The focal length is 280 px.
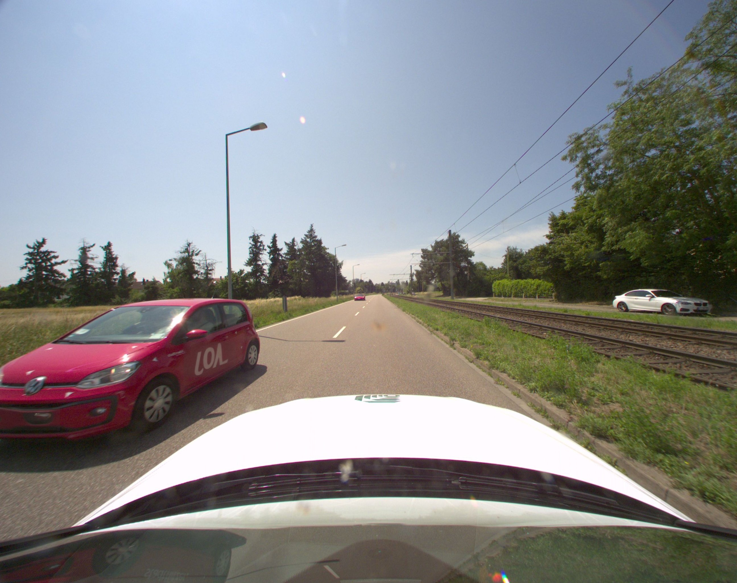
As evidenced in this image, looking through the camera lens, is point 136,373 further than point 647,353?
No

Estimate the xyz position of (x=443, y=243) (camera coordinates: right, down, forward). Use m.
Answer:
(15.46, -10.10, 60.89)

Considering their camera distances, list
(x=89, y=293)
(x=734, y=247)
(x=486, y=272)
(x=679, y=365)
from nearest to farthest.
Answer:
(x=679, y=365) → (x=734, y=247) → (x=486, y=272) → (x=89, y=293)

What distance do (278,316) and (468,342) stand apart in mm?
12592

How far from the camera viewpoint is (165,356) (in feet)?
12.3

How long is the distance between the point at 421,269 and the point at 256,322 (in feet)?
243

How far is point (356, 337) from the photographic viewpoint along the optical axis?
949 cm

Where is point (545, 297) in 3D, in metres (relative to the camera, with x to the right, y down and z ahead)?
(20.18, 0.93, 32.34)

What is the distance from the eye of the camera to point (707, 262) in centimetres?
1510

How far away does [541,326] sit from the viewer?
429 inches

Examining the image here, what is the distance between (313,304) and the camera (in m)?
28.4

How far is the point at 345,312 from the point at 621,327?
54.0 ft

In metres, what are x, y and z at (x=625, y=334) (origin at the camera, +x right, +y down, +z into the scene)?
(8.03, 1.38, 8.79)

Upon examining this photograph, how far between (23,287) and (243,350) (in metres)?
121

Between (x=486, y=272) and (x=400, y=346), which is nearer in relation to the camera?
(x=400, y=346)

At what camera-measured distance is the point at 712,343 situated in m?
6.94

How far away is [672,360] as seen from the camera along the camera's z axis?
568 cm

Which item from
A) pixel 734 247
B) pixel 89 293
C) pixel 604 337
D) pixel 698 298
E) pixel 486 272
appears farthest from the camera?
pixel 89 293

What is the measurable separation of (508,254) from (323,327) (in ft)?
194

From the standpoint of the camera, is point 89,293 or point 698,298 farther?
point 89,293

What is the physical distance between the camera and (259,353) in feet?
19.4

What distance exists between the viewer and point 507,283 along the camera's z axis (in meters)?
41.2

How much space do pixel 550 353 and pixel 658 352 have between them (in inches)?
147
